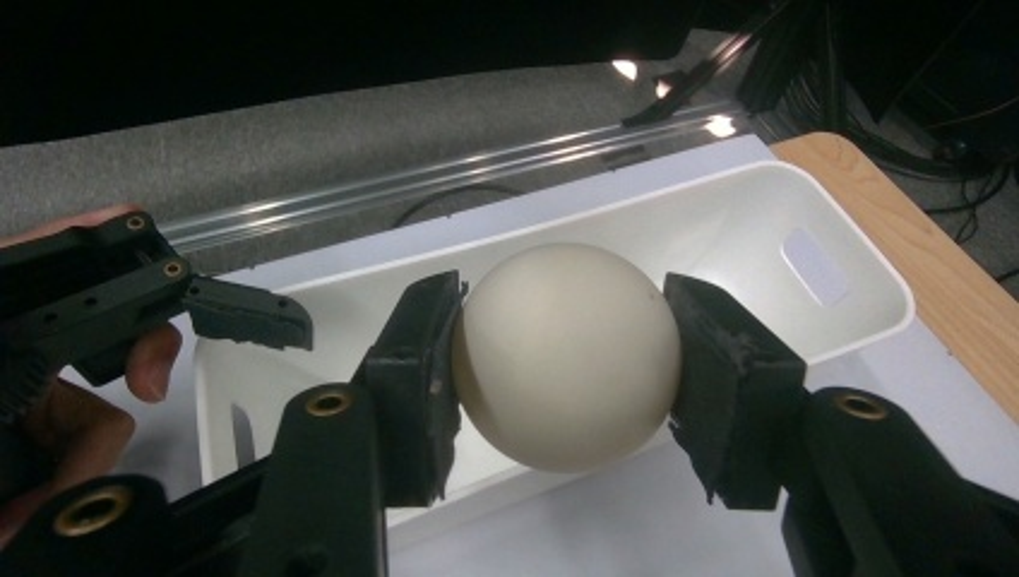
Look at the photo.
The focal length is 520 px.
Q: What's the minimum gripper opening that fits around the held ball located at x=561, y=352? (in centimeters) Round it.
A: Something like 4 centimeters.
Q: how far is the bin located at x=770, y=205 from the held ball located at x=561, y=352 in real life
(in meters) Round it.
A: Looks like 0.23 meters.
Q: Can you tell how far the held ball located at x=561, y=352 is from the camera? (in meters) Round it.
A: The depth is 0.08 meters.
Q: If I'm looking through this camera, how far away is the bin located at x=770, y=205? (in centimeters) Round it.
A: 27 centimeters from the camera.
